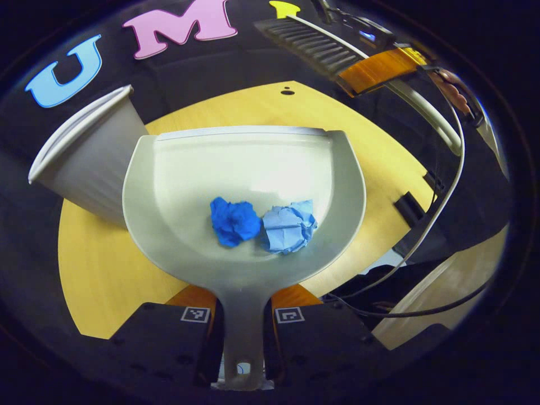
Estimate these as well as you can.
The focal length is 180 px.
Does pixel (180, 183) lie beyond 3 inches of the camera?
yes
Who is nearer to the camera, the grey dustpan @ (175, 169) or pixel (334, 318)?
pixel (334, 318)
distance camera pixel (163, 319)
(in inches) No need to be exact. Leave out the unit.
2
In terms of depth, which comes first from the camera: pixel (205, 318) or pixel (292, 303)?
pixel (205, 318)
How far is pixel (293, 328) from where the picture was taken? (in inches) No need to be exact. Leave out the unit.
2
